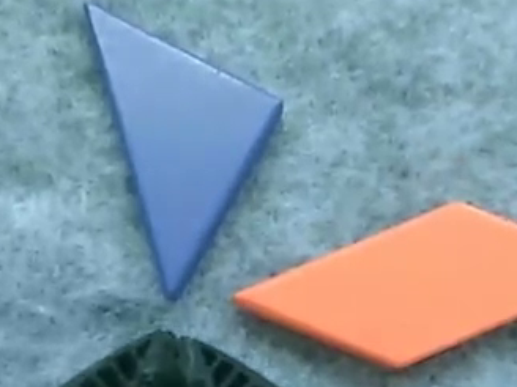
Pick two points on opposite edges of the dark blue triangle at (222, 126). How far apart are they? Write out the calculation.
Actual size ≈ 3.5 cm
Edge pixels: (125, 153), (281, 110)
Size in the image = √((281 − 125)² + (153 − 110)²) = 162 px
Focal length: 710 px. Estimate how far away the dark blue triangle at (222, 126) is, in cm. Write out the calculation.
Depth = focal length × actual size / size in the image = 710 × 3.5 / 162 = 15.3 cm
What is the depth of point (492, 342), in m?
0.149
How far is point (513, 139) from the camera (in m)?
0.158
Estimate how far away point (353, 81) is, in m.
0.161
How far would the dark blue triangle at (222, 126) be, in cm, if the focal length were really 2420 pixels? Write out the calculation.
Depth = focal length × actual size / size in the image = 2420 × 3.5 / 162 = 52.3 cm
